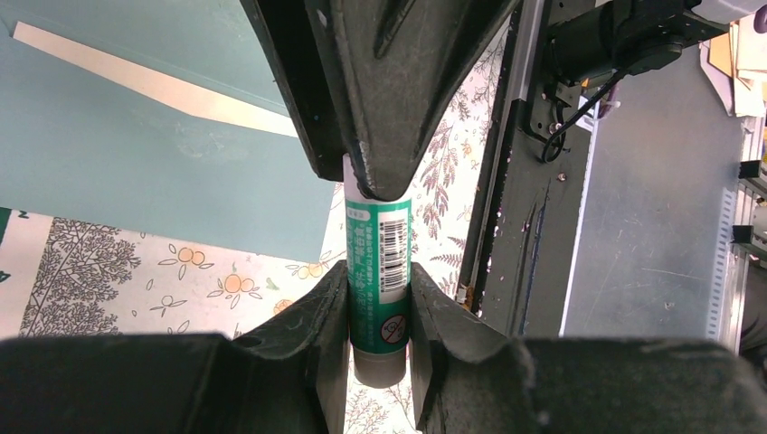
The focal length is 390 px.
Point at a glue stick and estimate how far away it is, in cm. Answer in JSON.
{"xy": [376, 219], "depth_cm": 10.7}
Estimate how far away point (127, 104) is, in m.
0.24
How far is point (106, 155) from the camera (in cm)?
23.6
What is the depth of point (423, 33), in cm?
8.5
